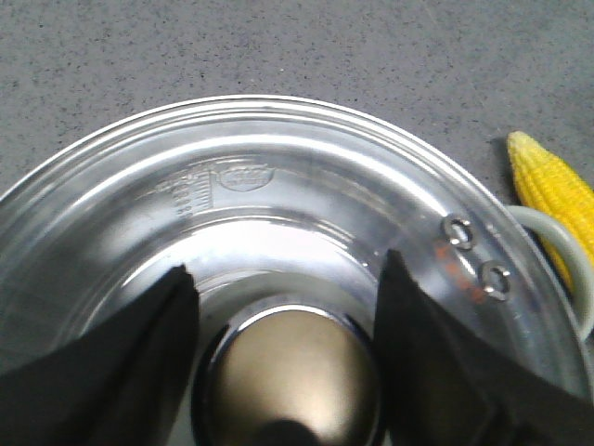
how far between pixel (98, 297) and pixel (132, 278)
In cm, please.
1.7
distance camera pixel (571, 235)
In cm, please.
21.4
What's the camera's distance to pixel (549, 170)? In cm, please.
33.5
what's the real distance pixel (72, 370) to pixel (571, 235)
In cm, please.
21.7
What is the depth value of pixel (72, 370)? In cm, please.
7.1
What distance is pixel (30, 311) from the camera at? In cm, please.
17.7
How far into the scene is pixel (402, 378), counting from the camera? In cm, please.
10.1
How far does the camera sit from pixel (132, 278)? In cm, please.
21.6
